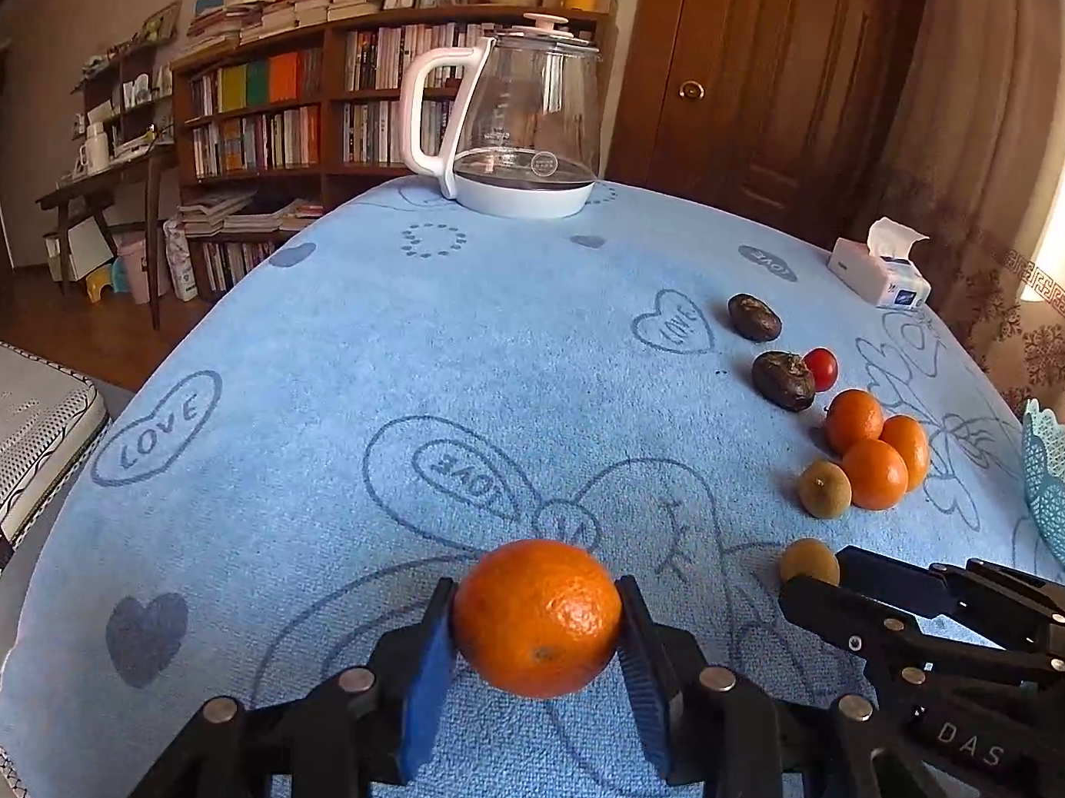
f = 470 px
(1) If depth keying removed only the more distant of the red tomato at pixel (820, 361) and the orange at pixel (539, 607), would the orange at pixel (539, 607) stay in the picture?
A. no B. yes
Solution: B
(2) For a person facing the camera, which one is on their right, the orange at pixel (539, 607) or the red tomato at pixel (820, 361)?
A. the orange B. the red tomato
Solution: A
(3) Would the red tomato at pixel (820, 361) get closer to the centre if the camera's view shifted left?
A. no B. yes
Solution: A
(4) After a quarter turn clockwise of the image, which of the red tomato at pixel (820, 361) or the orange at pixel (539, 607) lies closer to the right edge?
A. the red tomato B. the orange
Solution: A
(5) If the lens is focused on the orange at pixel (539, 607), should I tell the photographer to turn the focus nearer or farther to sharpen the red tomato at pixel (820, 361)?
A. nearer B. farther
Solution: B
